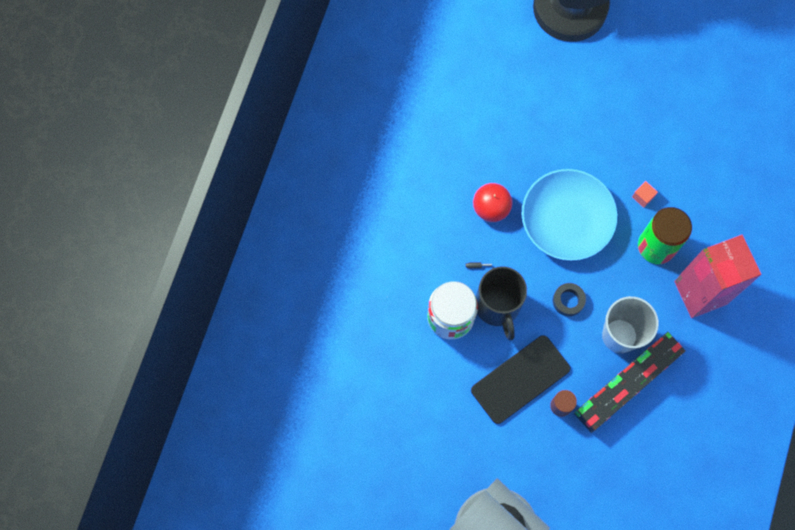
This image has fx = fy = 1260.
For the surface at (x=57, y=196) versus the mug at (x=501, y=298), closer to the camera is the mug at (x=501, y=298).
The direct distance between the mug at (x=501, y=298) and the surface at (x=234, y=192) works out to 0.48 m.
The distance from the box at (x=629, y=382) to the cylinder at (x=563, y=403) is 0.12 m.
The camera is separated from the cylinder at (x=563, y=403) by 2.02 m.
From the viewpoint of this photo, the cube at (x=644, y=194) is 2.14 m away.
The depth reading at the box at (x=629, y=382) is 2.05 m.
